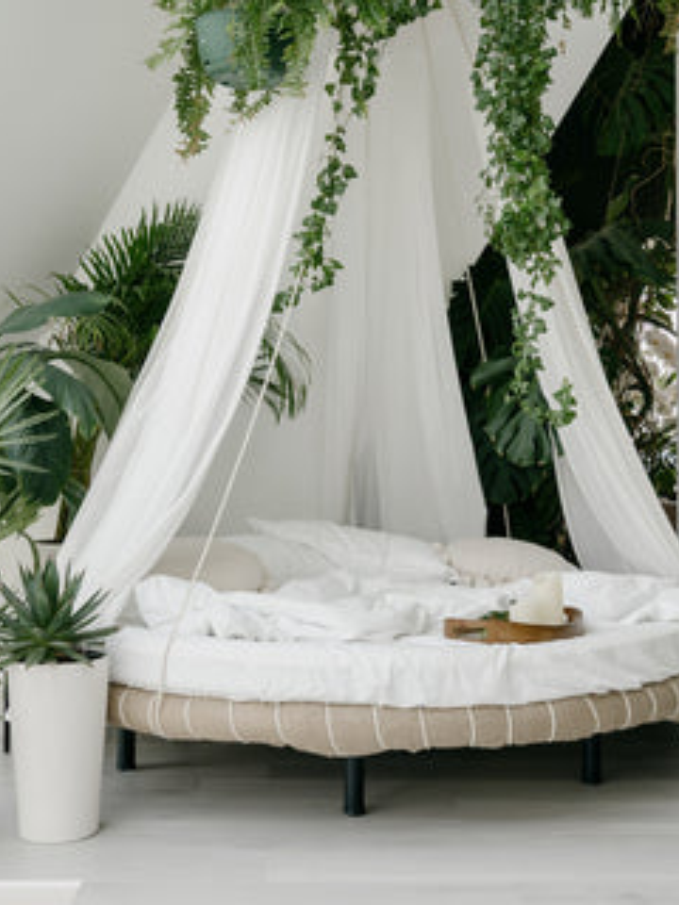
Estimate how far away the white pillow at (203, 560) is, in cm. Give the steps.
Opposite edges: (162, 554), (267, 580)
Physical size ≈ 34.3 cm
Size in the image = √((267 − 162)² + (580 − 554)²) = 108 px
Focal length ≈ 1210 px
Depth = focal length × physical size ÷ size in the image = 1210 × 34.3 ÷ 108 = 384.3 cm
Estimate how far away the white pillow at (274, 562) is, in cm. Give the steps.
Opposite edges: (227, 539), (326, 559)
Physical size ≈ 34.8 cm
Size in the image = √((326 − 227)² + (559 − 539)²) = 101 px
Depth = focal length × physical size ÷ size in the image = 1210 × 34.8 ÷ 101 = 416.9 cm
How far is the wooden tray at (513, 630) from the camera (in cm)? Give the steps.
Opposite edges: (443, 635), (582, 623)
Physical size ≈ 37.1 cm
Size in the image = √((582 − 443)² + (635 − 623)²) = 140 px
Depth = focal length × physical size ÷ size in the image = 1210 × 37.1 ÷ 140 = 320.6 cm
